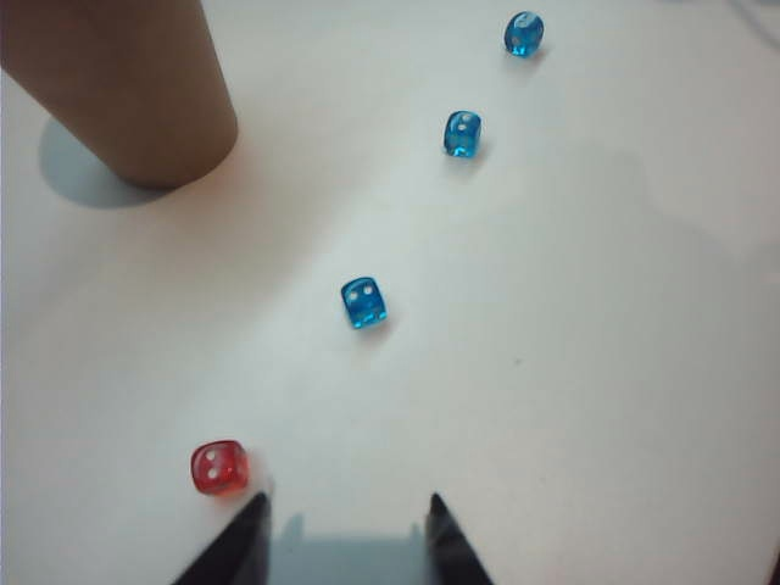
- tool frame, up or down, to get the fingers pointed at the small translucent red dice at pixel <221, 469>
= down
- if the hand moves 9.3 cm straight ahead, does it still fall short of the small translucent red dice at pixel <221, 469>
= No
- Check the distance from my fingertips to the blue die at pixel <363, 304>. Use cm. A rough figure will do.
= 8
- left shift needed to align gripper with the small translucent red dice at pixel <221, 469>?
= Yes
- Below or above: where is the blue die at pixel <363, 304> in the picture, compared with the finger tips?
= Above
